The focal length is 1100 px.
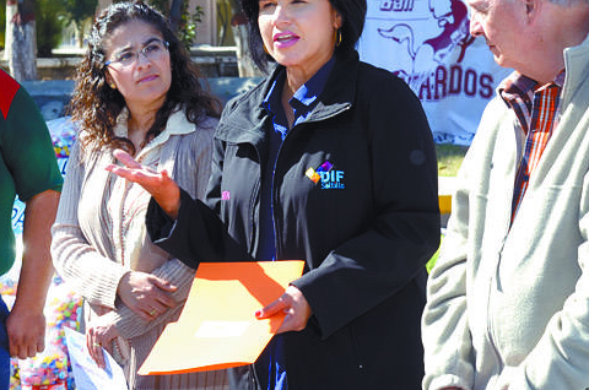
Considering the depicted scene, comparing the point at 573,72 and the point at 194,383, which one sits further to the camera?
the point at 194,383

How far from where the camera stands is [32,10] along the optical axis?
581 inches

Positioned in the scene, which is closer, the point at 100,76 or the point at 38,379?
the point at 100,76

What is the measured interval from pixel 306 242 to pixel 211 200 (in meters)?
0.38

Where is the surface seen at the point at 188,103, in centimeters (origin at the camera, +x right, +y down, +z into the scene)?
(-31, -26, 315)

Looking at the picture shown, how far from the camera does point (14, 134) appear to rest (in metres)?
3.10

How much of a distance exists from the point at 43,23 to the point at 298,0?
65.4ft

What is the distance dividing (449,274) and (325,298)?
271 millimetres

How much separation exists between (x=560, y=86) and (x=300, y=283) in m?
0.71

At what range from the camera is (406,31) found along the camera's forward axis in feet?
31.7

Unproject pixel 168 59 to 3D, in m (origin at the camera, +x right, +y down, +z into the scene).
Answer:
(-0.36, -0.39, 3.14)

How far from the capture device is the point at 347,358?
2.49m

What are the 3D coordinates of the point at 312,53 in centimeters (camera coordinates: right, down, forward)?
(4, -34, 263)

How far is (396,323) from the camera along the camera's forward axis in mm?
2555

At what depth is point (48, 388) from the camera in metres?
4.95

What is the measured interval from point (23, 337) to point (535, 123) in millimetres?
1725

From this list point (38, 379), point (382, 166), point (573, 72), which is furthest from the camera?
point (38, 379)

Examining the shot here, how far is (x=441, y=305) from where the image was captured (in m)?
2.33

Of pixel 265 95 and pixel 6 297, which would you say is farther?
pixel 6 297

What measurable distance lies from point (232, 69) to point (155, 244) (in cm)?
1615

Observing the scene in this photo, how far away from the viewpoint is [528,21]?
203 centimetres

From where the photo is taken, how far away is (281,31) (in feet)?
8.58

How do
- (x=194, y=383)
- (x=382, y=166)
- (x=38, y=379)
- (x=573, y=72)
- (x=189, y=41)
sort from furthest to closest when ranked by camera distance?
(x=189, y=41) → (x=38, y=379) → (x=194, y=383) → (x=382, y=166) → (x=573, y=72)
